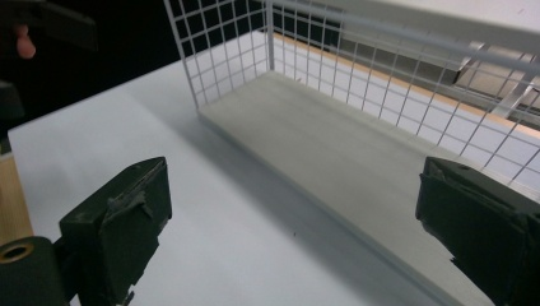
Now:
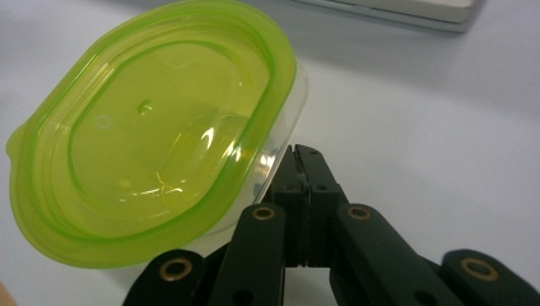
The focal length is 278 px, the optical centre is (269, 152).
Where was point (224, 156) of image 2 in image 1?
out of view
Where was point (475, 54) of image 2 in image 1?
out of view
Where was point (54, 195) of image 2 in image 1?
out of view
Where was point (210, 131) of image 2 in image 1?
out of view
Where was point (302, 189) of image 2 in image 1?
on the gripper
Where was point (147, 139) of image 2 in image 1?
out of view
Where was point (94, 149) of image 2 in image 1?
out of view
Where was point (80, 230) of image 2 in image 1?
out of view
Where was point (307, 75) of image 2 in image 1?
out of view
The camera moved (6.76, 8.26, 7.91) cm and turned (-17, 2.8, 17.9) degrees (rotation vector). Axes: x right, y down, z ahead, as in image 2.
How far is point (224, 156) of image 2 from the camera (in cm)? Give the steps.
Same point in image 1: out of view, so can't triangulate
Depth ≈ 15.1 cm
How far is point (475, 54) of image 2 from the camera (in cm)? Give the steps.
Same point in image 1: out of view, so can't triangulate
Depth ≈ 14.8 cm
